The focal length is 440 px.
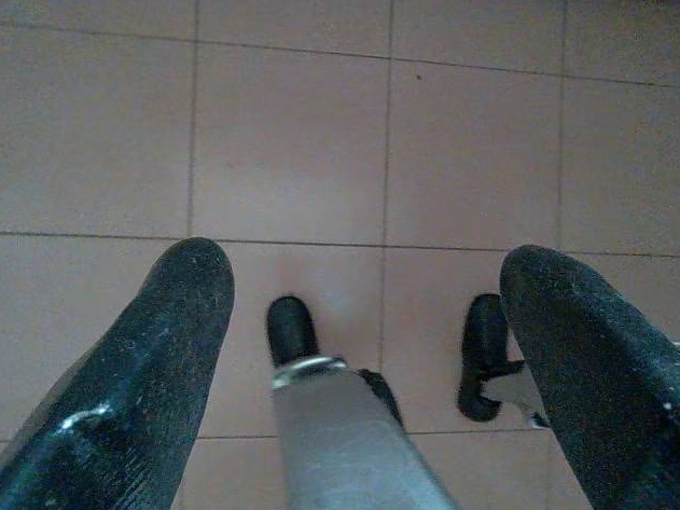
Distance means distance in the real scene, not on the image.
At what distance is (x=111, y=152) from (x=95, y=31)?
17.1 centimetres

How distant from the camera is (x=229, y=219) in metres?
0.644

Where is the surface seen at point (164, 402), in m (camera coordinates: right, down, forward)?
(-0.026, 0.022, 0.065)

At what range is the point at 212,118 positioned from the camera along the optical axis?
638mm

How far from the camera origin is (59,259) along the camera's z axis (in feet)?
2.019

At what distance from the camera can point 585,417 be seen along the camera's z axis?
0.236ft

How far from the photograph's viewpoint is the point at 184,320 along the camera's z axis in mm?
71

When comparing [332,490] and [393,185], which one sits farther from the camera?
[393,185]

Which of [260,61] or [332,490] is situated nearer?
[332,490]

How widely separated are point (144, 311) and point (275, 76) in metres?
0.643

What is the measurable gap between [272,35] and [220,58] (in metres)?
0.084

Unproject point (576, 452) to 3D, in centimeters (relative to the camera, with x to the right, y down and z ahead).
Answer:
(4.1, 3.5, 7.6)

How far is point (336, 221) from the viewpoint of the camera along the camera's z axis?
663 mm

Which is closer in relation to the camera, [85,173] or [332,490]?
[332,490]

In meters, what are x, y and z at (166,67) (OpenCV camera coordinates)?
(-0.251, -0.271, 0.630)

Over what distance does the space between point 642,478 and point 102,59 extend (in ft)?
2.438

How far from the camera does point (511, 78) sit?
68.9 cm

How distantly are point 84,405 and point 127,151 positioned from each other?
0.652 meters

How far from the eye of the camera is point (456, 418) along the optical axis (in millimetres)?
692

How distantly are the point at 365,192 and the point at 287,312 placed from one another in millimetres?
215

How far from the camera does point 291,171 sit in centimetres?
65.3
